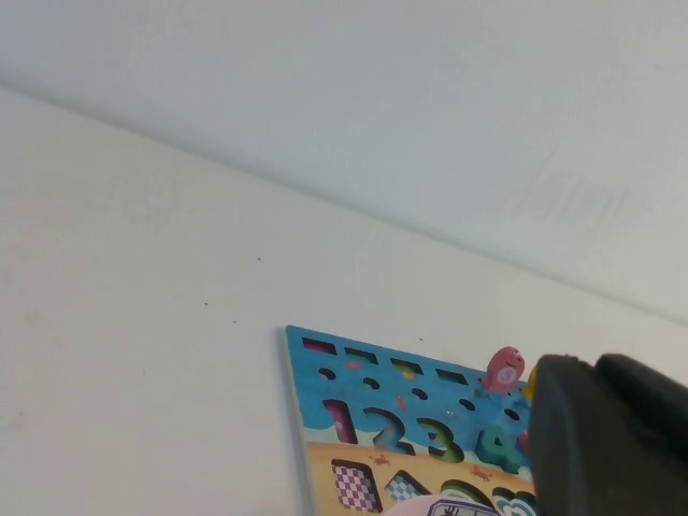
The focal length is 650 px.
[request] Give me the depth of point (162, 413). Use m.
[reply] About 0.346 metres.
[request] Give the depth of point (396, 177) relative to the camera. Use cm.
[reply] About 75.6 centimetres.
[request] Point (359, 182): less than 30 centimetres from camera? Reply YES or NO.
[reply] NO.
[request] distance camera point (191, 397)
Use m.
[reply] About 0.367 metres.
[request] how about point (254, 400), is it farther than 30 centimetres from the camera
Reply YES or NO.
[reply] YES.
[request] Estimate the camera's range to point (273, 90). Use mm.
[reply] About 681 millimetres.
